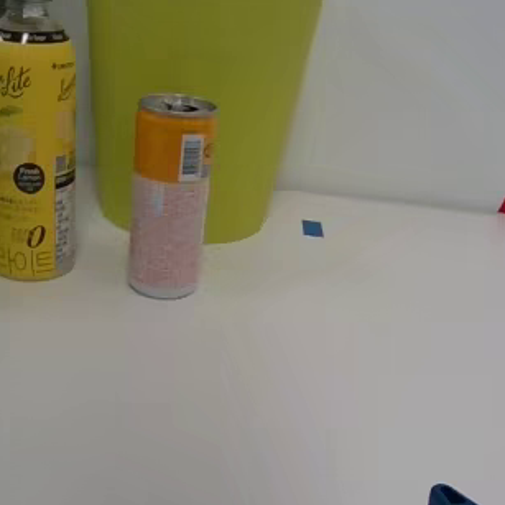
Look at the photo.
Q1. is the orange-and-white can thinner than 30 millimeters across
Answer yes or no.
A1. no

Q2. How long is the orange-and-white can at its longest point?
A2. Tip to tip, the orange-and-white can measures about 142 millimeters.

